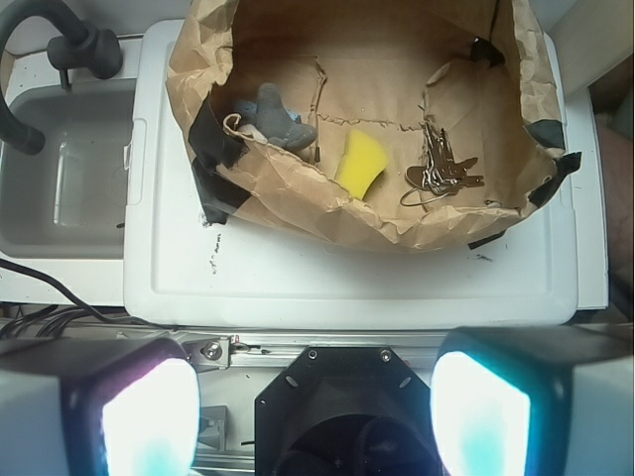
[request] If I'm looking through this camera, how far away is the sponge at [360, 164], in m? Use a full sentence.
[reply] The sponge at [360, 164] lies at roughly 0.276 meters from the camera.
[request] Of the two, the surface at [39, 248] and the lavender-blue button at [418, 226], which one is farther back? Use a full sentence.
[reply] I don't see a lavender-blue button.
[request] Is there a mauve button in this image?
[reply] No.
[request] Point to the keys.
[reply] [442, 169]
